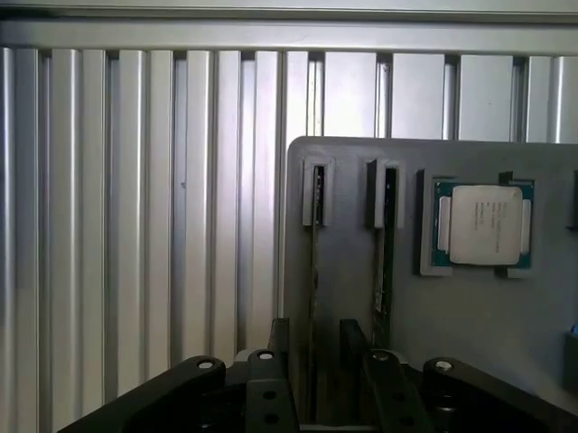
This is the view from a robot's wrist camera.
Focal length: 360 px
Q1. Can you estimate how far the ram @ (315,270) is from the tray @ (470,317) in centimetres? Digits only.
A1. 9.3

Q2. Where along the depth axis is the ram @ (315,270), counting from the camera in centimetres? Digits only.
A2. 20.1

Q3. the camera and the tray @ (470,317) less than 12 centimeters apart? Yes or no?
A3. No

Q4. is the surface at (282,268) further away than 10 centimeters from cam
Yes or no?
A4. Yes

